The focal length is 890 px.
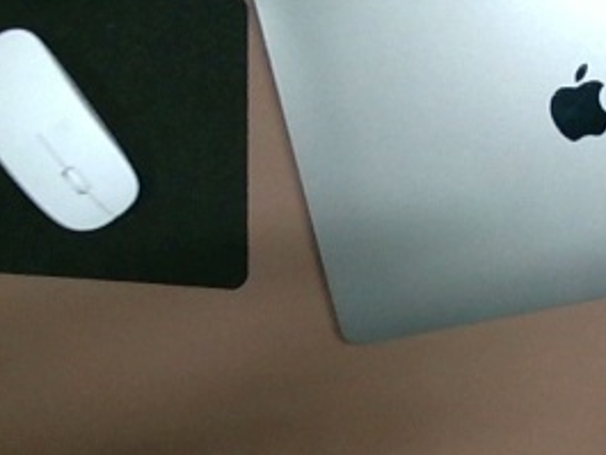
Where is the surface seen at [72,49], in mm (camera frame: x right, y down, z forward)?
(-122, -94, 506)

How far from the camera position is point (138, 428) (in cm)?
54.3

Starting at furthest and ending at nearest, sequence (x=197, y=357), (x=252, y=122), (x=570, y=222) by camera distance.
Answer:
1. (x=197, y=357)
2. (x=252, y=122)
3. (x=570, y=222)

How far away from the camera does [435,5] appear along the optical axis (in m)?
0.458

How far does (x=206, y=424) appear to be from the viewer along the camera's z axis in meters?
0.534

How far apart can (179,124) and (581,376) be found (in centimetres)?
26.4

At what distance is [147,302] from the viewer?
52.6cm

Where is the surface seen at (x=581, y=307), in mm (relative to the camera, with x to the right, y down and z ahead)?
(155, 44, 476)

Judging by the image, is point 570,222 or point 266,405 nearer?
point 570,222

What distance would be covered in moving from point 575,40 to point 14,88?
0.293 m

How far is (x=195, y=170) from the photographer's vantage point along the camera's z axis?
50.6 centimetres

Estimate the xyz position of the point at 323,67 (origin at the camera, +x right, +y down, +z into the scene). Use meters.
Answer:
(0.012, -0.083, 0.474)

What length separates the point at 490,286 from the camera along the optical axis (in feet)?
1.573

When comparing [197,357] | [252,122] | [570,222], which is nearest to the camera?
[570,222]

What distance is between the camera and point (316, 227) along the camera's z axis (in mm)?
492

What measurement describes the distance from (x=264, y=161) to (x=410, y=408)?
0.163m

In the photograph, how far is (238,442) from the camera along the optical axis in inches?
20.95

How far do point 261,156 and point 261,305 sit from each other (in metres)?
0.084

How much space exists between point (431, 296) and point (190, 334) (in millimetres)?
143

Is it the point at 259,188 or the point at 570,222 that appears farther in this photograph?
the point at 259,188

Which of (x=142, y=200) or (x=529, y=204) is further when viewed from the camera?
(x=142, y=200)

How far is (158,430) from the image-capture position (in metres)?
0.540

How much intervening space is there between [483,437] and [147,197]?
0.774 feet
